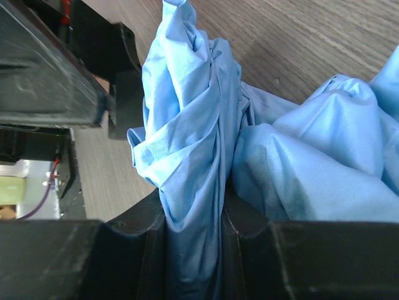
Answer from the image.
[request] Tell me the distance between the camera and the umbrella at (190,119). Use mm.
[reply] 91 millimeters
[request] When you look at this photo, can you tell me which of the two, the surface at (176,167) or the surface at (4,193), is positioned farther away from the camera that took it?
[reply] the surface at (4,193)
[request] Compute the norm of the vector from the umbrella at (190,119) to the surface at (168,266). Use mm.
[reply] 54 millimeters
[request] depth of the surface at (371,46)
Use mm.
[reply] 108 millimeters
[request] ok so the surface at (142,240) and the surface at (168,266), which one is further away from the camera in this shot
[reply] the surface at (168,266)
